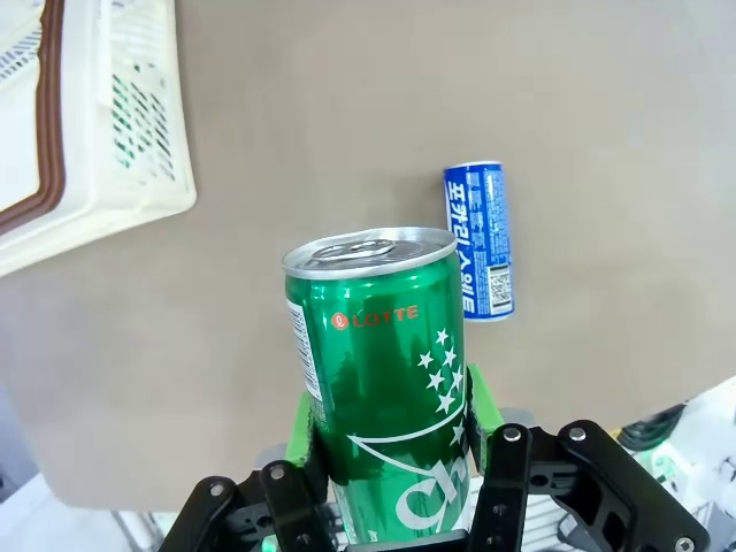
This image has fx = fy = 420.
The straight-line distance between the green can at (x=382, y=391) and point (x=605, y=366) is 0.39 m.
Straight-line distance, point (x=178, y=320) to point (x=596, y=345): 0.43 m.
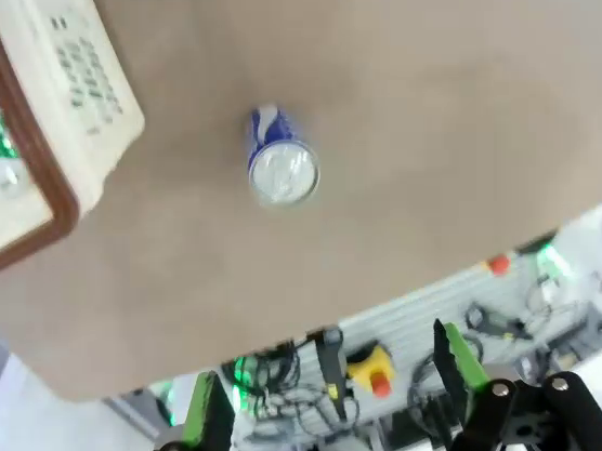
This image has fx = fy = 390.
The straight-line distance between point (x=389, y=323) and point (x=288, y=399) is 0.28 m.
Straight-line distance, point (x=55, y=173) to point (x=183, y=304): 0.34 m.
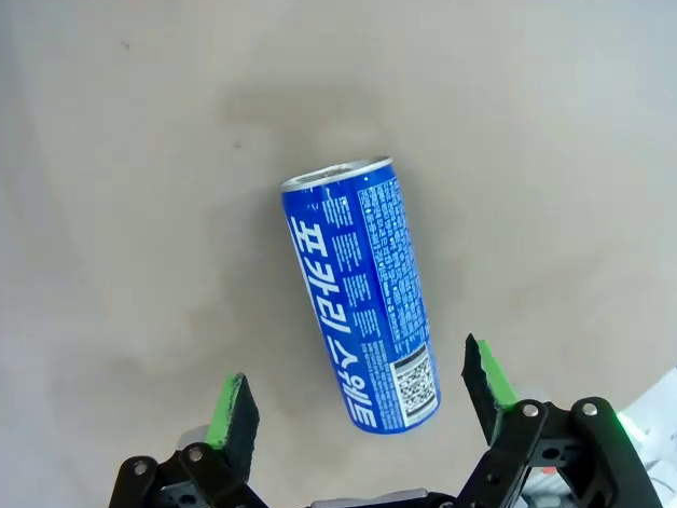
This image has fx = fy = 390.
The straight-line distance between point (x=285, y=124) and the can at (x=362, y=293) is 0.09 m.
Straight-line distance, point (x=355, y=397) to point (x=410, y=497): 0.11 m.
